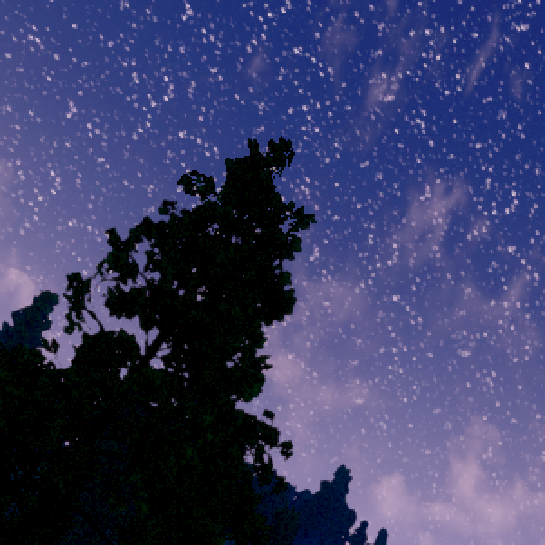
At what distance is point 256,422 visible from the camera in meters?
33.4

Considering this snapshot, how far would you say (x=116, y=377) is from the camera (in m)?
25.1

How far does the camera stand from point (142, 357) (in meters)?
29.6

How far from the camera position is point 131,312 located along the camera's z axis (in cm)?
2899
